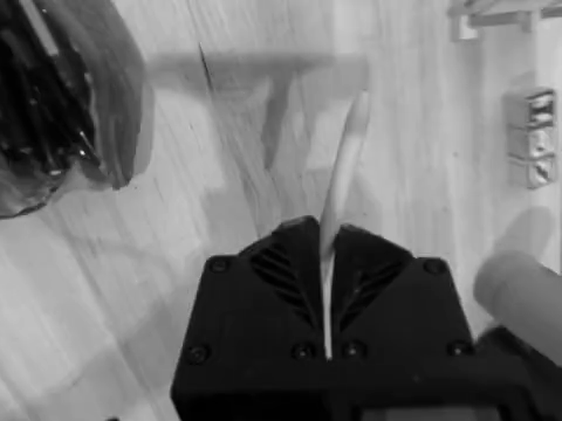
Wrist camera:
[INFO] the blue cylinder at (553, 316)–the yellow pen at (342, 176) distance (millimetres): 300
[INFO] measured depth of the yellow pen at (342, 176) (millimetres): 164
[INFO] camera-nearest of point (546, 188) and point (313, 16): point (313, 16)
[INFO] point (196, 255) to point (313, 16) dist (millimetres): 208
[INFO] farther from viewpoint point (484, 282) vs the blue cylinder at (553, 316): point (484, 282)
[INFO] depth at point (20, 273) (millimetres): 340
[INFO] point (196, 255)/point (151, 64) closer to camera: point (151, 64)
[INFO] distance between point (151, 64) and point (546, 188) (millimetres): 383
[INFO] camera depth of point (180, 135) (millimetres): 325
